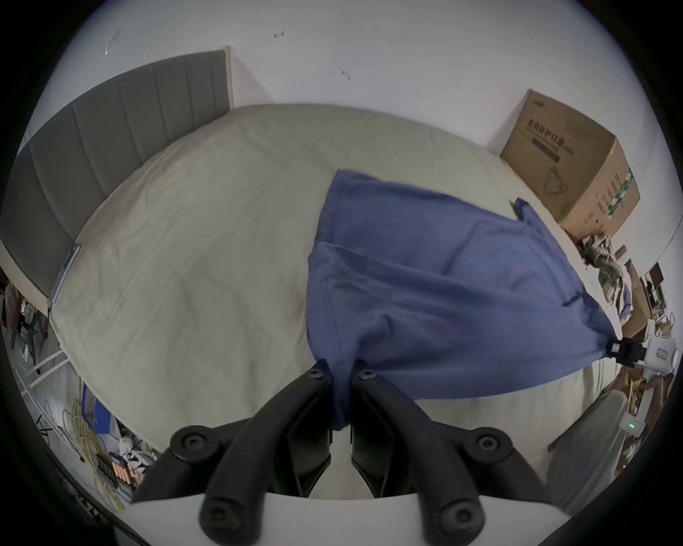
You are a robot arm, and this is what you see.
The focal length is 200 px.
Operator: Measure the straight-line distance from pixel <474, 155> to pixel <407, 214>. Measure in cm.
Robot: 66.0
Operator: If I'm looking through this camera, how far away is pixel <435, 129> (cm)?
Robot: 71.6
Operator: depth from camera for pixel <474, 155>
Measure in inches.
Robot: 23.5
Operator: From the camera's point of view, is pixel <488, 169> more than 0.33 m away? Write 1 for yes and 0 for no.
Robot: 1
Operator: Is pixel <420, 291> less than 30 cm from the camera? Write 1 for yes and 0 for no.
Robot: 1
